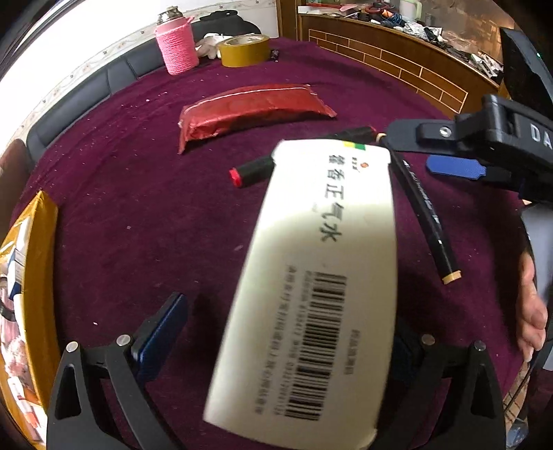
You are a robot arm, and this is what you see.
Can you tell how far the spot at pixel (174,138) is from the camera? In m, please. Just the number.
0.206

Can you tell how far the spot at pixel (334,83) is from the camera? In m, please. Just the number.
0.253

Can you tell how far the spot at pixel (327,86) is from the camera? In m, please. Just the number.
0.249

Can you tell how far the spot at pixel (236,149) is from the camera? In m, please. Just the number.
0.184

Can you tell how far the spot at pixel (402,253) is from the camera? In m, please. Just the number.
0.125

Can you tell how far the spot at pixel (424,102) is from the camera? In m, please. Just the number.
0.228

